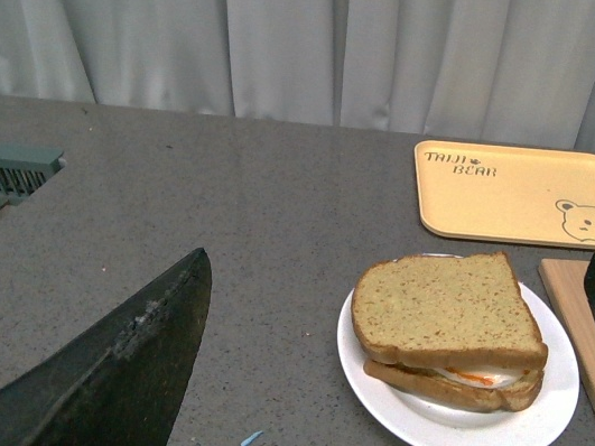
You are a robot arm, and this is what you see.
[INFO] fingertips to the plate at 422,423: 0.272 meters
